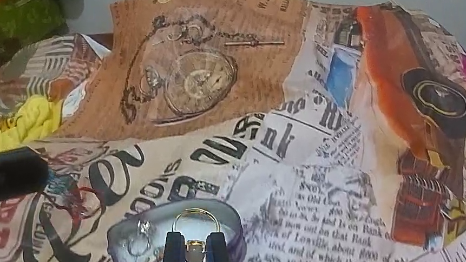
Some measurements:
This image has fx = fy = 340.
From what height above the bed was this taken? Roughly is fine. 0.22 meters
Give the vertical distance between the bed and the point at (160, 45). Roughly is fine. 0.03 meters
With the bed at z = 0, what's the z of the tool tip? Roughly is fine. 0.11 meters
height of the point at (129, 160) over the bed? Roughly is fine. 0.00 meters
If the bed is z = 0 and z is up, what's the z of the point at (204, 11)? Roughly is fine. 0.07 meters
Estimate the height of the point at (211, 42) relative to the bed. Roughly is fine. 0.02 meters
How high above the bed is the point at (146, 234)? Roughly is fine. 0.02 meters
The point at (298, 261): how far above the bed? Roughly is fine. 0.00 meters
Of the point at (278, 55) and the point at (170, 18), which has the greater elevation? the point at (170, 18)
